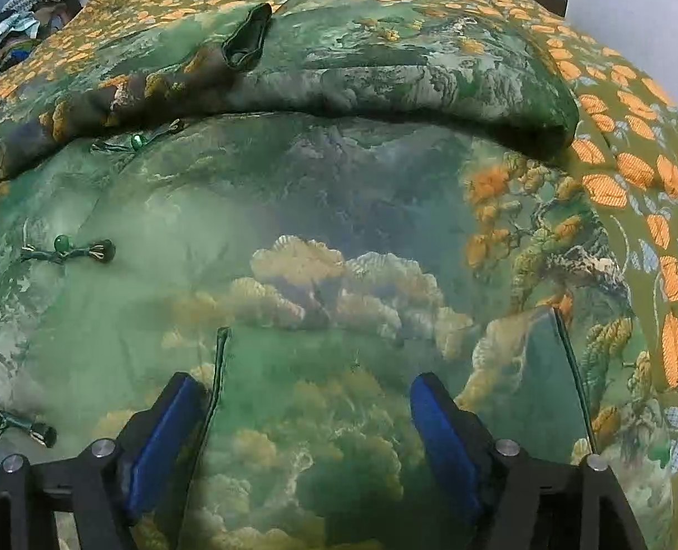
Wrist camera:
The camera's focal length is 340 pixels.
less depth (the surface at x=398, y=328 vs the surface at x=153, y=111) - The surface at x=398, y=328
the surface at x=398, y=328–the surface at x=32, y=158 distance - 30.3cm
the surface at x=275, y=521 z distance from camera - 7.7cm
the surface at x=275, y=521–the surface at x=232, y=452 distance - 2.4cm
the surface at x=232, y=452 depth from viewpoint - 8.7cm
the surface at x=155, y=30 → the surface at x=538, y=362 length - 36.8cm
